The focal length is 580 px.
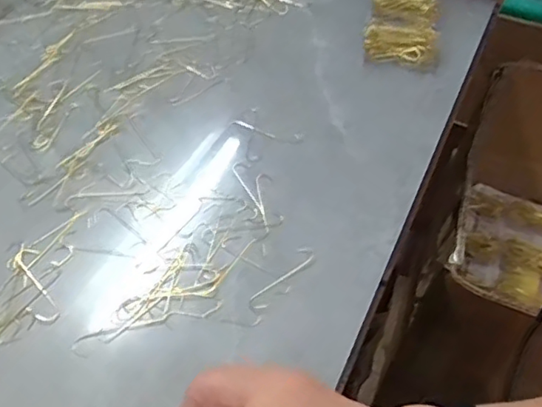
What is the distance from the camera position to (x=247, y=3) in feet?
2.14

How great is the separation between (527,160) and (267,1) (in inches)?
16.75

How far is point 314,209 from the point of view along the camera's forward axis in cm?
46.5

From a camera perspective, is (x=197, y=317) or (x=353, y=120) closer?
(x=197, y=317)

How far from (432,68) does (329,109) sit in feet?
0.41

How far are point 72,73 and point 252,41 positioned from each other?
18.1cm

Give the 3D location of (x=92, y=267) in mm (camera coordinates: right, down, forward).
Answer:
(-128, 46, 422)

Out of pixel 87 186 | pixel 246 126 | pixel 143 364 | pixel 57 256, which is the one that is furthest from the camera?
pixel 246 126

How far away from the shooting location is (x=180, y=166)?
0.49 m

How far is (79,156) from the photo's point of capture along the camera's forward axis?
49.0cm

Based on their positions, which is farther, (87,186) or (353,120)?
(353,120)

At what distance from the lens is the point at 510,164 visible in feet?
2.67

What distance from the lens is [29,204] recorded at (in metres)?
0.46

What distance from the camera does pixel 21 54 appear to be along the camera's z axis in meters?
0.57

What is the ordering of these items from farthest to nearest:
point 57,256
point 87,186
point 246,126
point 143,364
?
point 246,126, point 87,186, point 57,256, point 143,364

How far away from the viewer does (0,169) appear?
0.48m

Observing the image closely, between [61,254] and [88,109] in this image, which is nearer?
[61,254]

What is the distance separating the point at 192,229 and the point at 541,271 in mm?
533

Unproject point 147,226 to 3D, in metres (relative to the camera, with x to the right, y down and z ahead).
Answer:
(-0.094, 0.018, 0.447)

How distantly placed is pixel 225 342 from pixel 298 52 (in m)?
0.33

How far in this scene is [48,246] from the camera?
1.420ft

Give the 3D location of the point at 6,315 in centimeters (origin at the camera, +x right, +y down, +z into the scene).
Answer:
(-17.7, 7.5, 39.5)

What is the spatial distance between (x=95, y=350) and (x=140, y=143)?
194mm
